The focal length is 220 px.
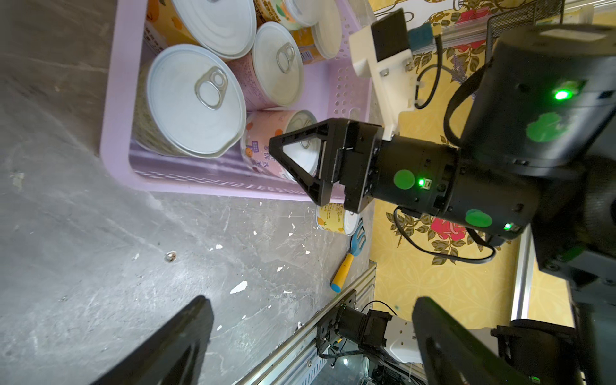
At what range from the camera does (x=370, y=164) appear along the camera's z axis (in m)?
0.166

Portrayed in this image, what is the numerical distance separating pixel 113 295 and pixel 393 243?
0.768 m

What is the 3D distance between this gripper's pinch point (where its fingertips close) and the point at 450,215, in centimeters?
13.1

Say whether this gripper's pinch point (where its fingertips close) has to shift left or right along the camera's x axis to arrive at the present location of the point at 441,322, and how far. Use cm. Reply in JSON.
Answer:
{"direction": "right", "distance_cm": 4.7}

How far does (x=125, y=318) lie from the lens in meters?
0.185

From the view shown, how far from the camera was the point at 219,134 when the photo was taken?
0.176 metres

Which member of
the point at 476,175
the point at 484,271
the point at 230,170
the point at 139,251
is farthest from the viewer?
the point at 484,271

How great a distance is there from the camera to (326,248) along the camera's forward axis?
47.6 cm

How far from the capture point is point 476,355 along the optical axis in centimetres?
6.2

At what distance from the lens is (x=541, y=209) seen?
145 millimetres

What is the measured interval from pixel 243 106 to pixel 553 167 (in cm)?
21.8

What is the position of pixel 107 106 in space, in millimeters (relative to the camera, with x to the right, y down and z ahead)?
(-97, -36, 104)

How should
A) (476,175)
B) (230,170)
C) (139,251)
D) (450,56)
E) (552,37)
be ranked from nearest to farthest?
(552,37) < (476,175) < (139,251) < (230,170) < (450,56)

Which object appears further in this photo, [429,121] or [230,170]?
[429,121]

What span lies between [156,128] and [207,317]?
0.384 ft

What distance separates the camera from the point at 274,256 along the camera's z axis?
0.336 m

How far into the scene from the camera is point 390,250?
0.782 meters

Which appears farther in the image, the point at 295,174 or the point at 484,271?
the point at 484,271

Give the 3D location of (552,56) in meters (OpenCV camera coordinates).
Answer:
(0.109, -0.055, 0.096)

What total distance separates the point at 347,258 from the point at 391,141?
43.5 cm

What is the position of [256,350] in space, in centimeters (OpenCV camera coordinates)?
(-7.9, 23.0, 32.2)

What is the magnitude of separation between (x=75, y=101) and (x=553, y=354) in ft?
1.718

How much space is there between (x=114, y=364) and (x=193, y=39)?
255 millimetres

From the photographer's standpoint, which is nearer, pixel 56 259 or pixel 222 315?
pixel 56 259

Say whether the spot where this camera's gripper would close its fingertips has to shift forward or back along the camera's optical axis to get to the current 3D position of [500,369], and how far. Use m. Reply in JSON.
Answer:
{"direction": "back", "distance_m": 0.038}

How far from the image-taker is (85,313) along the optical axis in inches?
6.46

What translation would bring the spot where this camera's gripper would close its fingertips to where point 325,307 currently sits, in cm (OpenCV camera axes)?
(3.7, 21.2, 40.3)
